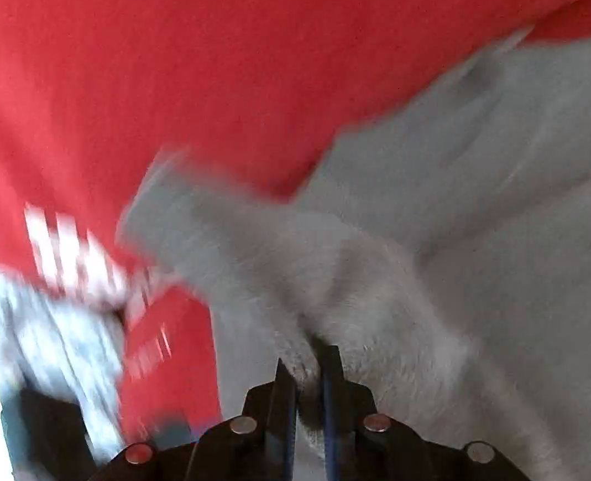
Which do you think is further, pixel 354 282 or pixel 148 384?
pixel 148 384

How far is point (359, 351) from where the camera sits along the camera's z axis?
129mm

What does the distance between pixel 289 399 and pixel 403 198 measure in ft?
0.40

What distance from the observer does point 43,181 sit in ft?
0.92

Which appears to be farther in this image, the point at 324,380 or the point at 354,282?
the point at 354,282

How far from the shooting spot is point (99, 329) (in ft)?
2.19

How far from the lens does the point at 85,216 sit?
31.7 cm

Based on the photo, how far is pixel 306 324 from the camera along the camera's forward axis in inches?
4.98

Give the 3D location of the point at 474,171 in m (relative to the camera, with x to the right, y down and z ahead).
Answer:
(0.086, -0.035, 0.146)

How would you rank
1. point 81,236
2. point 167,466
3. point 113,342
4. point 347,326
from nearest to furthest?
point 167,466 → point 347,326 → point 81,236 → point 113,342

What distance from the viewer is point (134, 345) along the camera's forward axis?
57.8 centimetres

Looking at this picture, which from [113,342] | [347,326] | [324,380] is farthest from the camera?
[113,342]

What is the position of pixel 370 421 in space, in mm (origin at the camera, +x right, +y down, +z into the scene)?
(18, 44, 73)

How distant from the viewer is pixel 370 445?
6.7 cm

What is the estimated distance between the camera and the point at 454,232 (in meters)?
0.14

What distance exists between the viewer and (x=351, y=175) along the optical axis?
0.20 m

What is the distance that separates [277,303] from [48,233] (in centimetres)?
43.1

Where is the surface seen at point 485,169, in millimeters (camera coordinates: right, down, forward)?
(91, -36, 142)

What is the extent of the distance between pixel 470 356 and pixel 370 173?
0.12m

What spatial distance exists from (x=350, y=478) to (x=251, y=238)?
0.304ft

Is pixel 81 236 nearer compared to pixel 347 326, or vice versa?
pixel 347 326

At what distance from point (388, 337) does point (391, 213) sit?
7.0cm

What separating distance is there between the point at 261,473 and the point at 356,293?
8.6cm
